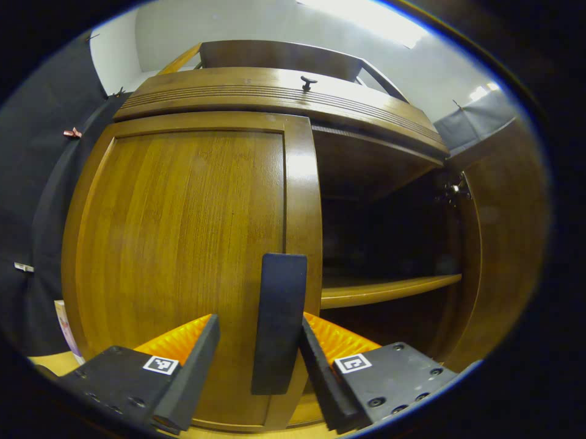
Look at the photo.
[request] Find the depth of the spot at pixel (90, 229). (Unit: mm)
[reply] Approximately 119 mm
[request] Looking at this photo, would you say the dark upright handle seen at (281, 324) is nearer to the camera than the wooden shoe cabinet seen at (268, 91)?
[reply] Yep
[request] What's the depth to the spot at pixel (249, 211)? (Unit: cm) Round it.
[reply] Approximately 17 cm
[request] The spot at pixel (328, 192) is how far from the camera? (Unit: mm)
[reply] Approximately 518 mm
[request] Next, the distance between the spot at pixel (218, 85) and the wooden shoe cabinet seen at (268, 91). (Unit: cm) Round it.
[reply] Approximately 8 cm
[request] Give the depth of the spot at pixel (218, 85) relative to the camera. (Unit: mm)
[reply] Approximately 201 mm
